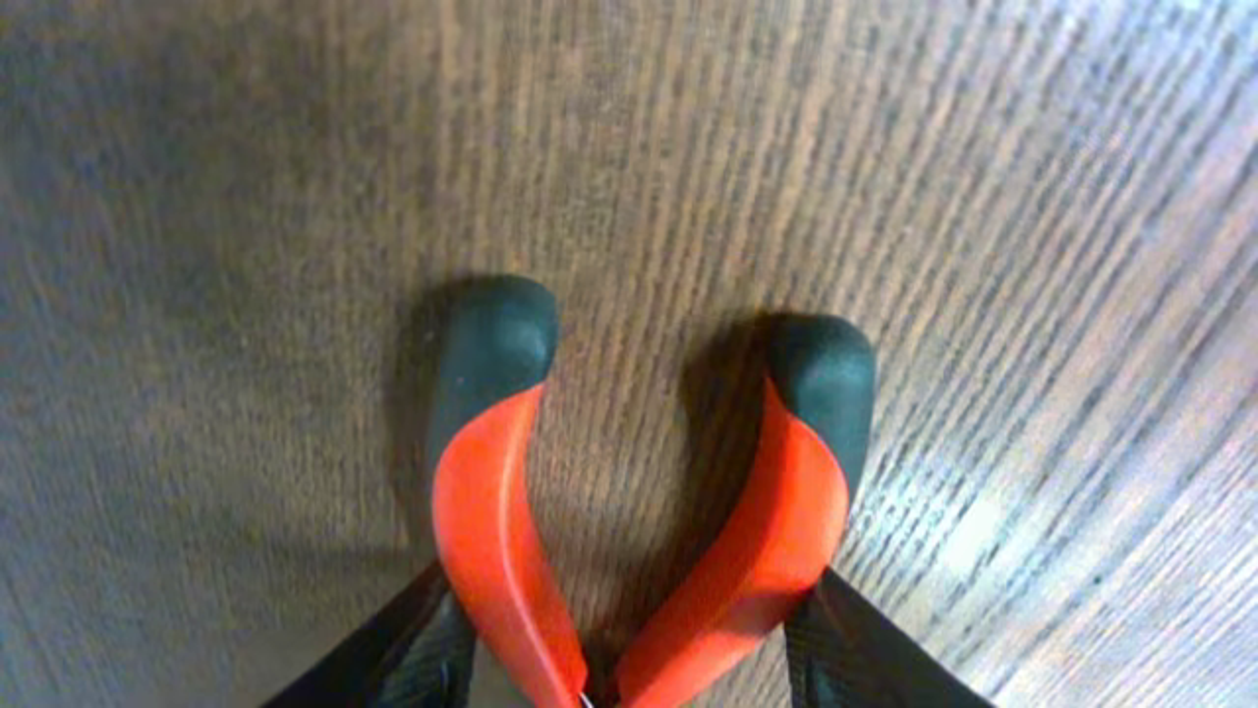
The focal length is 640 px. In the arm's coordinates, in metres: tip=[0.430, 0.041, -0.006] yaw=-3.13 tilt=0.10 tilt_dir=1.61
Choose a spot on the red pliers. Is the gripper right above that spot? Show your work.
Red pliers: at (753, 579)
Going straight down, the gripper lands at: (622, 571)
Offset right in the picture: about 0.017 m
Offset up in the picture: about 0.012 m
Picture right, in the arm's axes = (cos(yaw), sin(yaw)) = (cos(-3.13), sin(-3.13)) = (-1.000, -0.012)
Picture up, in the arm's axes = (-sin(yaw), cos(yaw)) = (0.012, -1.000)
Move = offset right * picture right + offset up * picture up = 0.017 * (-1.000, -0.012) + 0.012 * (0.012, -1.000) = (-0.017, -0.012) m
New position = tip + move = (0.430, 0.041) + (-0.017, -0.012) = (0.413, 0.029) m
Distance to move = sqrt((-0.017)^2 + (-0.012)^2) = 0.021 m
Lined up (within 0.02 m)? 0.021 >= 0.02, so no
